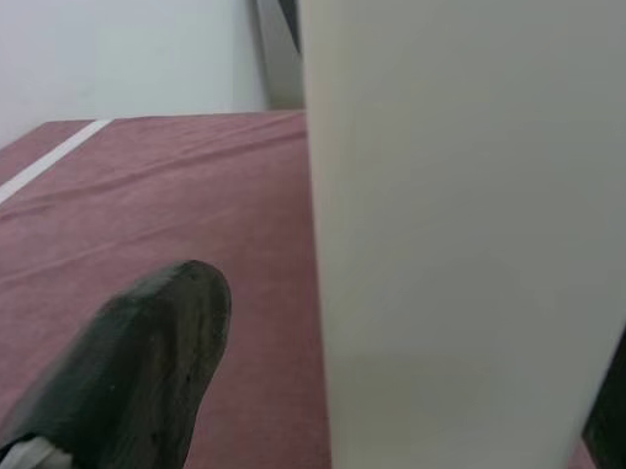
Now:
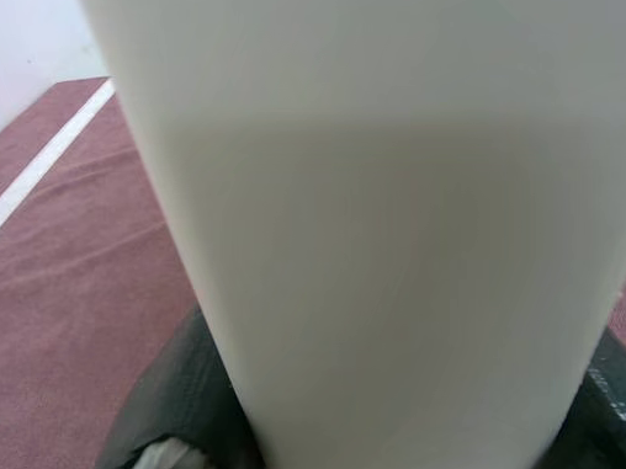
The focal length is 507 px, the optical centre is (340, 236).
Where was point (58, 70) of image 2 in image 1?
[50, 111]
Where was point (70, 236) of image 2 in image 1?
[1, 259]
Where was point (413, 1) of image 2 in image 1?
out of view
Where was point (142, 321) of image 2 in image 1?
[30, 339]
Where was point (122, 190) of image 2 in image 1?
[63, 222]
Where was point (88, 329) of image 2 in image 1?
out of view
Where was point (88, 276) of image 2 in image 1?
[1, 295]
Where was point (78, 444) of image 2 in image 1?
out of view
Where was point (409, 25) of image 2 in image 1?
out of view
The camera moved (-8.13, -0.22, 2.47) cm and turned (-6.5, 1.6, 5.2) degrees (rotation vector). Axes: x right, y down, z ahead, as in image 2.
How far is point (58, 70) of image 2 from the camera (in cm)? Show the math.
Match in image 1: (50, 111)
Lens distortion: small
Without the rotation = (50, 111) rotated by (6.5, -1.6, -5.2) degrees = (8, 75)
Disparity in x = 8 - 58 = -50 px
Pixels from centre = 8 - 340 = -332 px
Depth = (focal length * move right - pixels from centre * move ahead) / disparity = (507 * (-8.13) - (-332) * 2.47) / (-50) = (-4121.91 - (-820.04)) / (-50) = -3301.87 / (-50) = 66.0 cm
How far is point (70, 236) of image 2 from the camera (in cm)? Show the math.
Match in image 1: (1, 259)
Lens distortion: small
Without the rotation = (1, 259) rotated by (6.5, -1.6, -5.2) degrees = (-18, 233)
Disparity in x = -18 - 70 = -88 px
Pixels from centre = -18 - 340 = -358 px
Depth = (focal length * move right - pixels from centre * move ahead) / disparity = (507 * (-8.13) - (-358) * 2.47) / (-88) = (-4121.91 - (-884.26)) / (-88) = -3237.65 / (-88) = 36.8 cm
